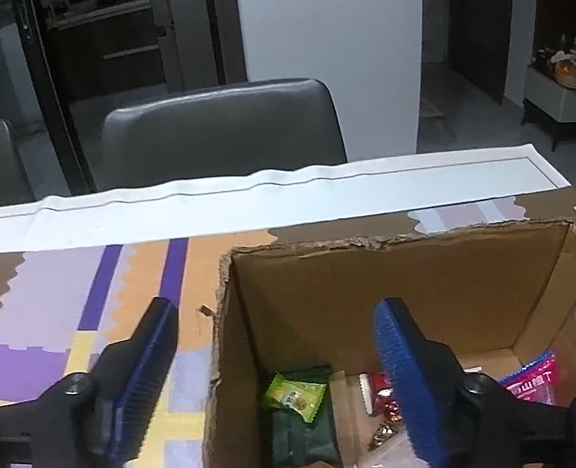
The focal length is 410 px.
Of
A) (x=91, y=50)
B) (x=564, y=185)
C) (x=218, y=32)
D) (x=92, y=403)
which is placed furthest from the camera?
(x=91, y=50)

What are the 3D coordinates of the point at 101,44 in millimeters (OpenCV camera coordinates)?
(-1510, -1516, 2794)

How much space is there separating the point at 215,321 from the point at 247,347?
0.075 metres

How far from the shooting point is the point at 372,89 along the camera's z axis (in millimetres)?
1301

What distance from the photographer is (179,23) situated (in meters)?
1.269

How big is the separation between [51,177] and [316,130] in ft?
4.621

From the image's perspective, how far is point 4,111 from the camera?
4.285ft

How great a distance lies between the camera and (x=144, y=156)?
1.936 ft

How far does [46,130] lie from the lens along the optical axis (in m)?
1.394

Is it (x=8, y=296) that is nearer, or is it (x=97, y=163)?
(x=8, y=296)

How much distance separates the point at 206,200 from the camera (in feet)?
1.799

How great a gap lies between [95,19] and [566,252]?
3.437 m

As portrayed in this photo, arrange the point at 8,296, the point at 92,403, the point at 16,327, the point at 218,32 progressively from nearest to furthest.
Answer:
the point at 92,403
the point at 16,327
the point at 8,296
the point at 218,32

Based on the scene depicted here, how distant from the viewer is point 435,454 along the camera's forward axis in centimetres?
6.9

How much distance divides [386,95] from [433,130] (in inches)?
20.68

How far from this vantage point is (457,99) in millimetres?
2573

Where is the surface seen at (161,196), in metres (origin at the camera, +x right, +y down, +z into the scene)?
(-0.181, -0.052, 0.563)

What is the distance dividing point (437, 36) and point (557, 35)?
1317mm

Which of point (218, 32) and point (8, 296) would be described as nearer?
point (8, 296)

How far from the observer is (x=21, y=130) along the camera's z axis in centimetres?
137.7

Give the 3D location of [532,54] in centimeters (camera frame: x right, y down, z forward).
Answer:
(149.7, -104.8, 197.1)

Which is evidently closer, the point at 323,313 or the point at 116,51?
the point at 323,313

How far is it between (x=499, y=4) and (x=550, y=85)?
81.4 cm
